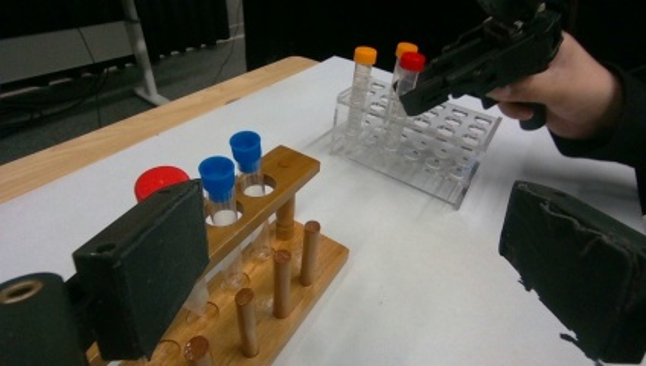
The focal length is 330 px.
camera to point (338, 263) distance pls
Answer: 252 millimeters.
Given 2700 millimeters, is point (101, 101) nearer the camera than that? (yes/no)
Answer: Yes.
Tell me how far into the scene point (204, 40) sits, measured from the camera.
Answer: 2365 millimeters.
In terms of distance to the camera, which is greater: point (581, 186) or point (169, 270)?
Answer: Point (581, 186).
